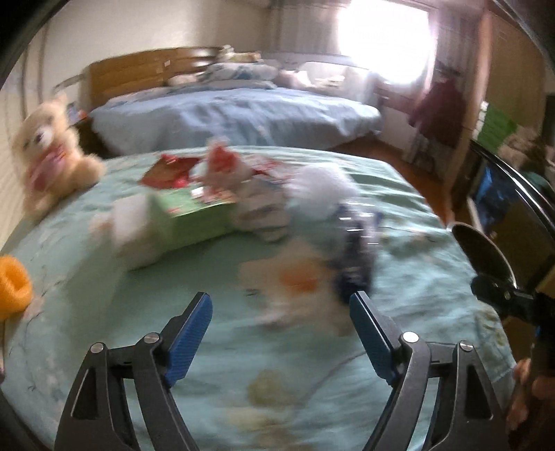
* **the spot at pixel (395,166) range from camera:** 72.8 in
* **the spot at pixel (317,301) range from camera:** 7.1 in
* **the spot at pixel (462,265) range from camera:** 8.9 in
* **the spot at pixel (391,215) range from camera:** 11.4 in
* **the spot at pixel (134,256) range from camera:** 6.9 in
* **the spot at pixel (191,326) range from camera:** 3.2 in
